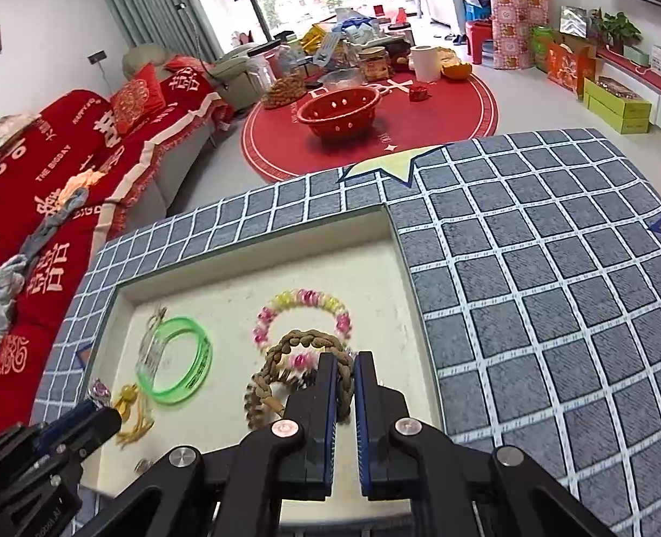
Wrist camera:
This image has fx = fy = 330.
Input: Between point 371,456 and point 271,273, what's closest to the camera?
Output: point 371,456
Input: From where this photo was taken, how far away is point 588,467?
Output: 11.4cm
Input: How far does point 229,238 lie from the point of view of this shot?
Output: 34.0cm
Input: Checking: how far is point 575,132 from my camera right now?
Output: 29.1cm
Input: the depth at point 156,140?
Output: 130.9cm
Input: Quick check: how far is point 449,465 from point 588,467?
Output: 14.1cm
